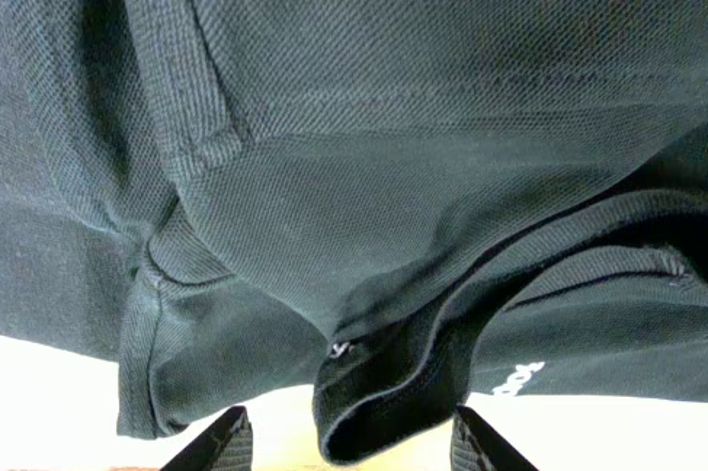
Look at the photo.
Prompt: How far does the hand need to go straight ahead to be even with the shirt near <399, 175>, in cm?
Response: 3.1 cm more.

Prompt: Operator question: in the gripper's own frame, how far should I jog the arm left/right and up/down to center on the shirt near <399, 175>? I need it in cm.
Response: It's 1.0 cm right and 4.4 cm up in the gripper's frame.

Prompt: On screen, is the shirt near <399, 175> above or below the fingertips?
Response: In the picture, the shirt near <399, 175> is above the fingertips.

